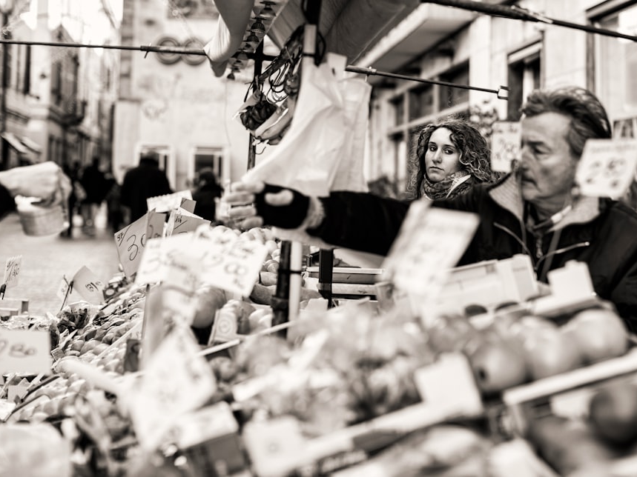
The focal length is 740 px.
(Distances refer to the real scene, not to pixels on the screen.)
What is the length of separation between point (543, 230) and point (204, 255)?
3.46 ft

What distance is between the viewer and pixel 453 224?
1399mm

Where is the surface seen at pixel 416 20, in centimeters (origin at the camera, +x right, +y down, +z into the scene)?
(155, -345, 1173)

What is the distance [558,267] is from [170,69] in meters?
20.2

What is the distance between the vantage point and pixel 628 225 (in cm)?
227

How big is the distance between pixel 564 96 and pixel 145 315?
1.57 metres

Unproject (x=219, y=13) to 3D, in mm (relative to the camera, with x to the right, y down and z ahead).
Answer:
(-411, -939, 3092)

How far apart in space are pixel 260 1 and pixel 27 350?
1.79 meters

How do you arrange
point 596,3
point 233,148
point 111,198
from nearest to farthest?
1. point 596,3
2. point 111,198
3. point 233,148

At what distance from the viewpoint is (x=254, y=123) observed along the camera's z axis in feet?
11.1

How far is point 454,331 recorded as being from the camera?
1.50 metres

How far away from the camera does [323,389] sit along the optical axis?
1435mm

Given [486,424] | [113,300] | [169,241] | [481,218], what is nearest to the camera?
[486,424]

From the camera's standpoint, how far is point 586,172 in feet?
5.80

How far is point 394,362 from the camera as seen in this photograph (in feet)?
4.70

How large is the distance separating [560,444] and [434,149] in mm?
2794

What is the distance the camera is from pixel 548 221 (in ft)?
7.38

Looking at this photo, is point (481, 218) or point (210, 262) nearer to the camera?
point (210, 262)

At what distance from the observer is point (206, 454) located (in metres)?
1.40

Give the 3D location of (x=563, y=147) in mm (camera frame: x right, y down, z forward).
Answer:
(729, -273, 2213)

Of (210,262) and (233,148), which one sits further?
(233,148)

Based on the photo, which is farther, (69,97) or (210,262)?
(69,97)

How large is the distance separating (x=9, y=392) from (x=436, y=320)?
80.7 inches
